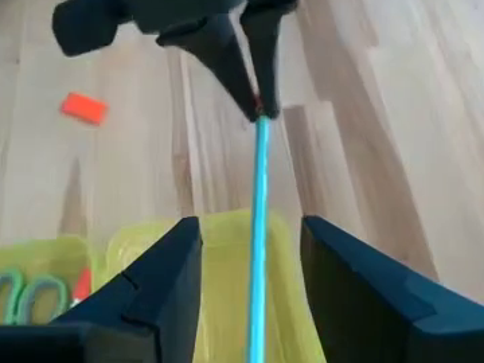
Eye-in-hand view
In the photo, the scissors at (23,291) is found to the left of the gripper.
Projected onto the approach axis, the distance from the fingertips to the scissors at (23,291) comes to 0.202 meters.
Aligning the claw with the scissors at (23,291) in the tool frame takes 0.171 meters left and 0.171 meters down.
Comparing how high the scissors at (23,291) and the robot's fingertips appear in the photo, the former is lower.
